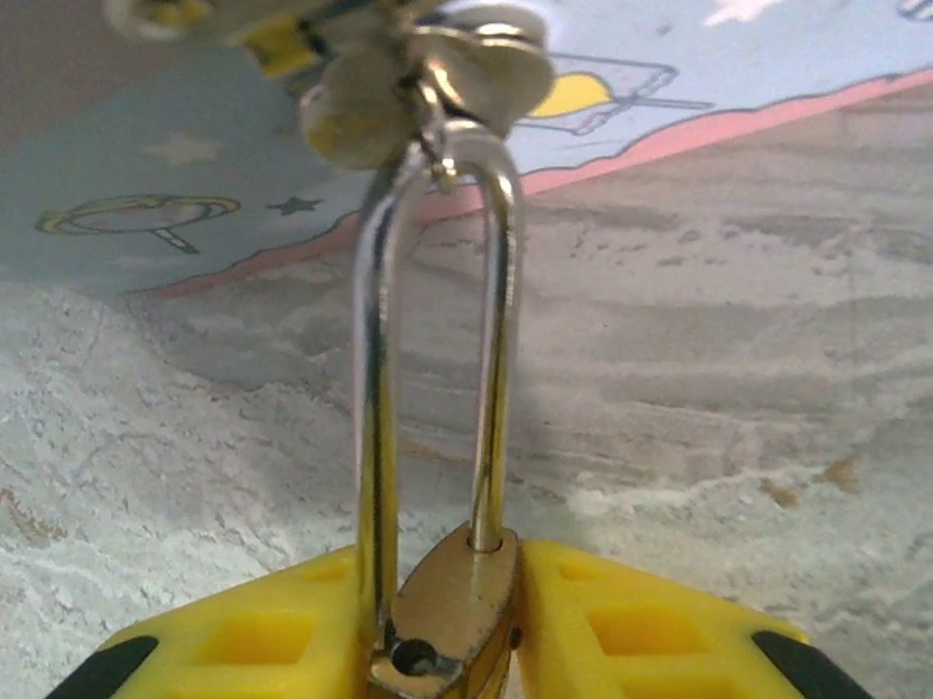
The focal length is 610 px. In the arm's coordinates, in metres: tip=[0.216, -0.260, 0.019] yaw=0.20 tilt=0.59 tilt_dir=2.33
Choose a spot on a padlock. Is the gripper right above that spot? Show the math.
Padlock: pixel (443, 643)
Where the gripper would land: (450, 576)
Offset right in the image ≈ 0.008 m
Offset up in the image ≈ 0.001 m
Image right, in the arm's axes = (cos(yaw), sin(yaw)) = (cos(0.20), sin(0.20)) = (0.980, 0.199)
Image up, in the arm's axes = (-sin(yaw), cos(yaw)) = (-0.199, 0.980)
Move = offset right · image right + offset up · image up = 0.008 · (0.980, 0.199) + 0.001 · (-0.199, 0.980) = (0.008, 0.003) m
Goal = tip + move = (0.216, -0.260) + (0.008, 0.003) = (0.224, -0.257) m
Length of the move = √(0.008² + 0.003²) = 0.009 m
Lined up (within 0.02 m)? 0.009 < 0.02, so yes
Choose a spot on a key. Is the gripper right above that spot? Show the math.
Key: pixel (435, 73)
Where the gripper would land: (450, 576)
Offset right in the image ≈ 0.014 m (measured in the arm's xy plane; from this camera angle, the point appears left of the landing spot)
Offset up in the image ≈ 0.056 m
Image right, in the arm's axes = (cos(yaw), sin(yaw)) = (cos(0.20), sin(0.20)) = (0.980, 0.199)
Image up, in the arm's axes = (-sin(yaw), cos(yaw)) = (-0.199, 0.980)
Move = offset right · image right + offset up · image up = 0.014 · (0.980, 0.199) + 0.056 · (-0.199, 0.980) = (0.003, 0.058) m
Goal = tip + move = (0.216, -0.260) + (0.003, 0.058) = (0.219, -0.202) m
Length of the move = √(0.003² + 0.058²) = 0.058 m
Lined up (within 0.02 m)? 0.058 ≥ 0.02, so no
